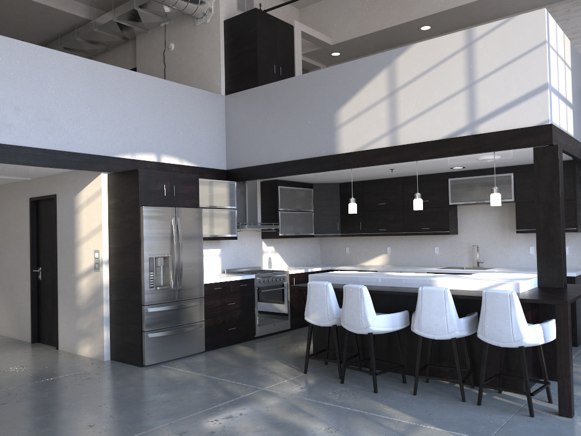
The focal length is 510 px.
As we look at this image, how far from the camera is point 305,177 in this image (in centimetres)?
778

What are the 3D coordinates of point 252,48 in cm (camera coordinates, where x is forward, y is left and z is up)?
(733, 54, 241)

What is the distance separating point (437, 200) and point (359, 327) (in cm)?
357

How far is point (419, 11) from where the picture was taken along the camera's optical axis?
303 inches

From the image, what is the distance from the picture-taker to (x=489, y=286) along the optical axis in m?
4.58

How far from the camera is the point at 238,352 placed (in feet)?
20.5

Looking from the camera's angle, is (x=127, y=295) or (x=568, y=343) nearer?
(x=568, y=343)

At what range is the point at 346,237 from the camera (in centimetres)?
898

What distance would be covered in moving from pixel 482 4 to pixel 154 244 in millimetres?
5597

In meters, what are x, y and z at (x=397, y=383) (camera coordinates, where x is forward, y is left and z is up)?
(4.79, -1.01, -1.55)

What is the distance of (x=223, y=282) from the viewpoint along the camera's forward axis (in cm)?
654

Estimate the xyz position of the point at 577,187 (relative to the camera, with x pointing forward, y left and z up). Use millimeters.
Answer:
(6490, -3619, 386)

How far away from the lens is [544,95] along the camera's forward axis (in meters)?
4.86

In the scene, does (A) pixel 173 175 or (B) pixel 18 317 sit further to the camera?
(B) pixel 18 317

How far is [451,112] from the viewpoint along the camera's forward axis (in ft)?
17.8

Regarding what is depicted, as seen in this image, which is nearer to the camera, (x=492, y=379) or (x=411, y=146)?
(x=492, y=379)

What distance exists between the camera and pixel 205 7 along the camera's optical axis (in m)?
7.69

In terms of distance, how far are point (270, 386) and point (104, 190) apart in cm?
303

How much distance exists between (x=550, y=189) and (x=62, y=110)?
5.09 m

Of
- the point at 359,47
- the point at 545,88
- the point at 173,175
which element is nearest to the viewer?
the point at 545,88

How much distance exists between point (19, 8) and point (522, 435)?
9109 mm

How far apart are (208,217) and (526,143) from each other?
3.90 m

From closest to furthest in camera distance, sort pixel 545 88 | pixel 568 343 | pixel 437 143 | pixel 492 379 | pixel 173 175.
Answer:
pixel 568 343
pixel 492 379
pixel 545 88
pixel 437 143
pixel 173 175
